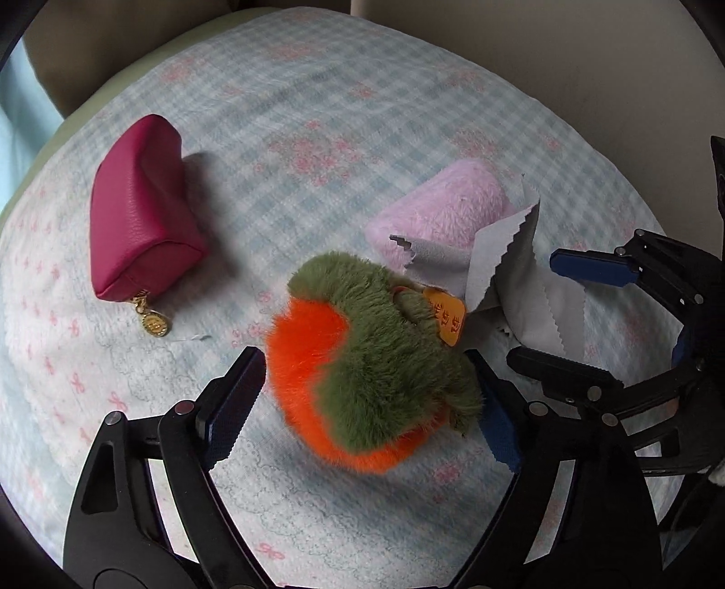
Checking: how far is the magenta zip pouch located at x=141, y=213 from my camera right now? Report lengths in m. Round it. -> 0.09
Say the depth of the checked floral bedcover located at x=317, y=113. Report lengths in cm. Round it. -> 17
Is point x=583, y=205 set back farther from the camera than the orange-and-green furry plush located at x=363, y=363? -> yes
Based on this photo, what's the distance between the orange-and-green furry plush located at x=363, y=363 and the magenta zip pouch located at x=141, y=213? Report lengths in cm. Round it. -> 11
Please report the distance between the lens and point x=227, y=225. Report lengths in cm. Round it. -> 14
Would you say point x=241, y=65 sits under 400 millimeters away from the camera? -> yes
